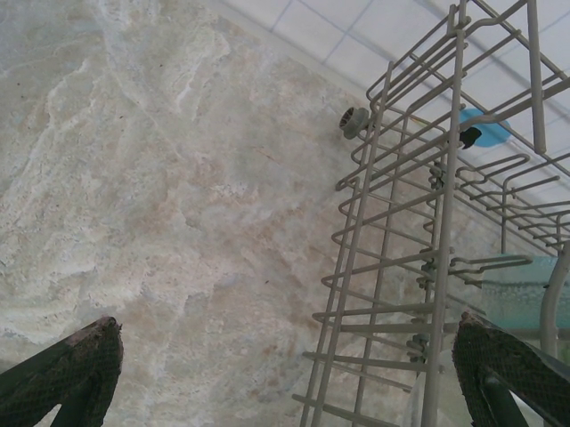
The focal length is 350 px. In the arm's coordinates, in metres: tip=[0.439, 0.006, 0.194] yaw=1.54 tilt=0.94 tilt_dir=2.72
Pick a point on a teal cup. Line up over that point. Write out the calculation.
Teal cup: pixel (525, 294)
Spot straight below the gripper: (169, 342)
Error right in the picture ≈ 0.296 m
Error up in the picture ≈ 0.041 m
Picture right, in the arm's axes = (cos(yaw), sin(yaw)) = (cos(1.54), sin(1.54)) = (0.031, 1.000)
Picture up, in the arm's axes = (-sin(yaw), cos(yaw)) = (-1.000, 0.031)
Move = error right × picture right + error up × picture up = 0.296 × (0.031, 1.000) + 0.041 × (-1.000, 0.031) = (-0.032, 0.297) m
Goal = tip + move = (0.439, 0.006) + (-0.032, 0.297) = (0.407, 0.303) m
Distance to move = √((-0.032)² + 0.297²) = 0.299 m
Lined up before moving (within 0.02 m)? 0.299 ≥ 0.02, so no
